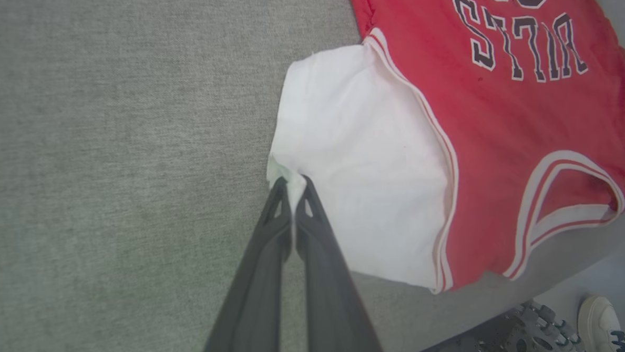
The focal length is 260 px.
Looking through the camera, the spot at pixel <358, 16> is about 6.6 in away.
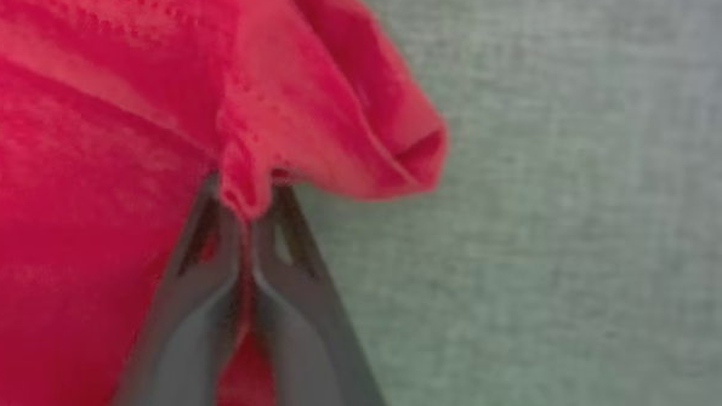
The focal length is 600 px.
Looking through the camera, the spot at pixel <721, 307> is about 4.6 in away.
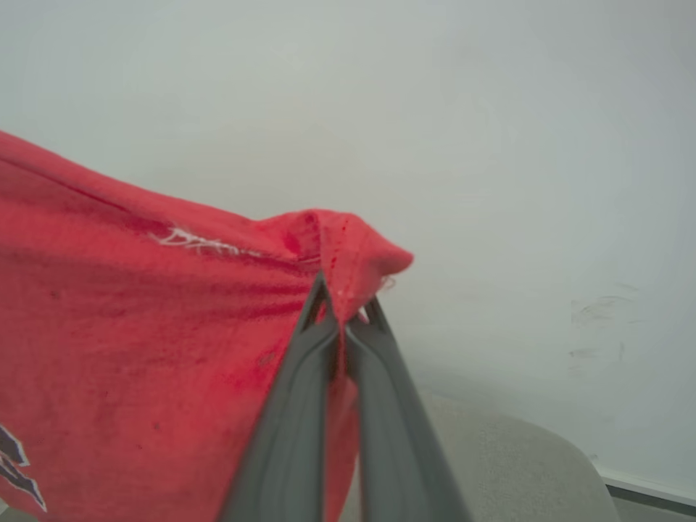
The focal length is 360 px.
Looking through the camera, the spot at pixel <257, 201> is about 23.5 in away.
